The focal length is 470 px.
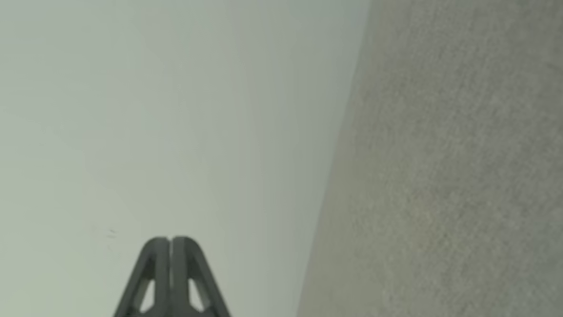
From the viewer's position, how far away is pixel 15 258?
2.172 ft

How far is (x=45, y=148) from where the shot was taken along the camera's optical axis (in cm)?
59.9

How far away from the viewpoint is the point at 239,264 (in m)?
0.753

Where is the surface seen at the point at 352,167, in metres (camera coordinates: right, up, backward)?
(0.052, -0.008, -0.381)

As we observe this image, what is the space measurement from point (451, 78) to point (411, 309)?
12.6 centimetres

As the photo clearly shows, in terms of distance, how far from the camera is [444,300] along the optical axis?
0.817 ft

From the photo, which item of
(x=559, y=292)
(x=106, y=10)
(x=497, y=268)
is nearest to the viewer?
(x=559, y=292)

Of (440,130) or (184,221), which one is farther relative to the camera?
(184,221)

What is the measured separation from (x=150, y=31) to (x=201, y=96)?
0.103 meters

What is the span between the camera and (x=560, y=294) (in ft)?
0.612

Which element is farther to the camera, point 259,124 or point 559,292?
point 259,124

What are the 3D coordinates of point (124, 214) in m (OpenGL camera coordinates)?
(-0.235, -0.081, -0.671)

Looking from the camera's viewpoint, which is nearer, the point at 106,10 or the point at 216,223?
the point at 106,10

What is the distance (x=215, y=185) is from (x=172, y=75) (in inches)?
6.75

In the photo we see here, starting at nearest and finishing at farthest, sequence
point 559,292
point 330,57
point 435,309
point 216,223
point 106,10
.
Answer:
point 559,292
point 435,309
point 106,10
point 330,57
point 216,223

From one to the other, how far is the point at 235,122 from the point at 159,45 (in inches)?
5.59

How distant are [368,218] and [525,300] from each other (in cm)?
14.8

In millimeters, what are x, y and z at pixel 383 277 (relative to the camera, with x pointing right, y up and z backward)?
(64, -76, -313)

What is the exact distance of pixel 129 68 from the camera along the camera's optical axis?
0.580 meters

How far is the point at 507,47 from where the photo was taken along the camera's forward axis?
0.740 ft

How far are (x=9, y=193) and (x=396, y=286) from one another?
0.565 meters

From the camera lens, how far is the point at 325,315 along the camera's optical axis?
0.418 m

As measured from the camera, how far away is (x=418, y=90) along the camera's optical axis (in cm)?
29.4
